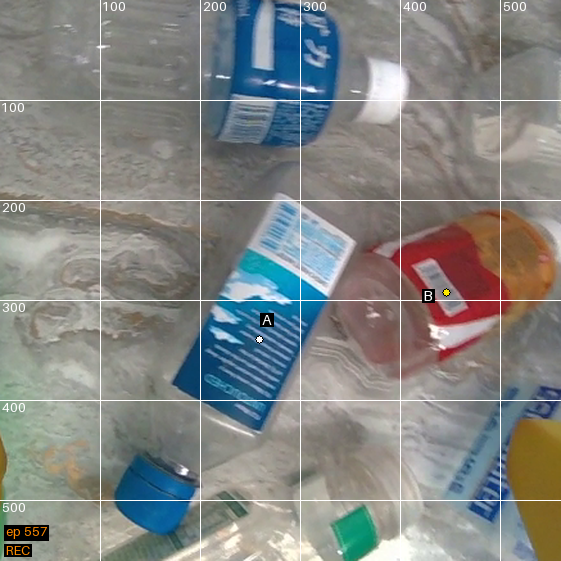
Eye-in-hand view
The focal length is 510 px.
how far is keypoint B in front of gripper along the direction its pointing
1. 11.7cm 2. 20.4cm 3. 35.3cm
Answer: 1
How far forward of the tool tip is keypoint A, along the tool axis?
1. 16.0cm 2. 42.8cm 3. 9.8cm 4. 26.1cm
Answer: 3
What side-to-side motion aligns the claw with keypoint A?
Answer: 0.3cm right
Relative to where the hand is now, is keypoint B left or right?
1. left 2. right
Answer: 2
